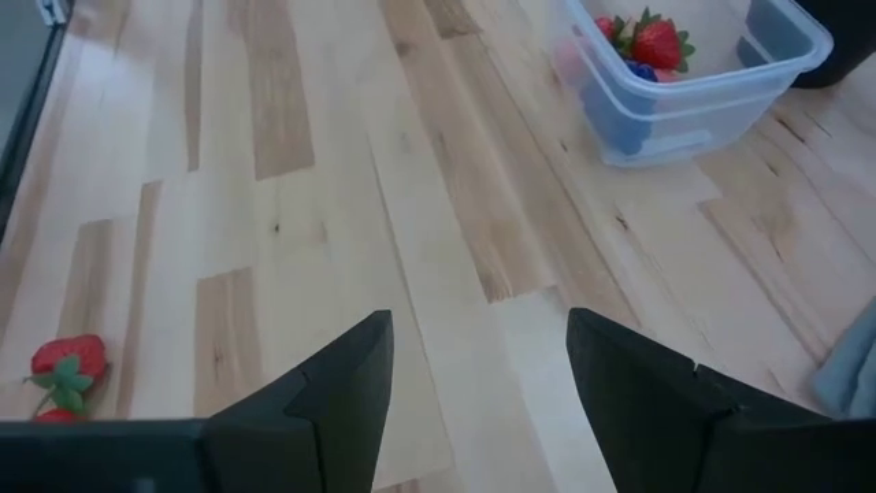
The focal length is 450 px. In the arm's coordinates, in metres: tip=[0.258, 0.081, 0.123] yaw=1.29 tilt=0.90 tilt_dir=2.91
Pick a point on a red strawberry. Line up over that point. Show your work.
Red strawberry: at (86, 347)
Going straight down, the gripper lands at: (476, 427)
Gap right in the image ≈ -0.217 m
Gap up in the image ≈ 0.039 m
Image right, in the arm's axes = (cos(yaw), sin(yaw)) = (cos(1.29), sin(1.29)) = (0.277, 0.961)
Image up, in the arm's axes = (-sin(yaw), cos(yaw)) = (-0.961, 0.277)
Move = gap right × image right + gap up × image up = -0.217 × (0.277, 0.961) + 0.039 × (-0.961, 0.277) = (-0.098, -0.198) m
Goal = tip + move = (0.258, 0.081) + (-0.098, -0.198) = (0.160, -0.117) m
Distance to move = √((-0.098)² + (-0.198)²) = 0.221 m
Lined up before the move (within 0.02 m)? 0.221 ≥ 0.02, so no
